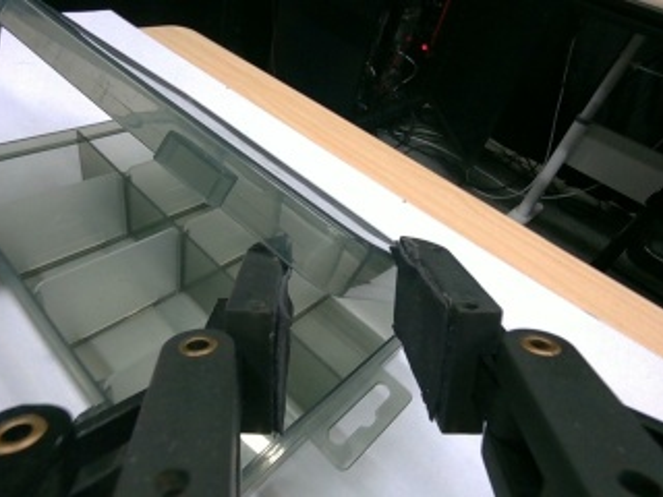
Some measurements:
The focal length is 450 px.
deeper object, the spot at pixel (x=390, y=114) vs the spot at pixel (x=601, y=38) - The spot at pixel (x=390, y=114)
the spot at pixel (x=436, y=466) depth estimate - 18.9 centimeters
estimated depth of the spot at pixel (x=90, y=108) - 32.4 centimeters
sensor-to-spot at pixel (x=34, y=222) distance - 19.1 centimeters
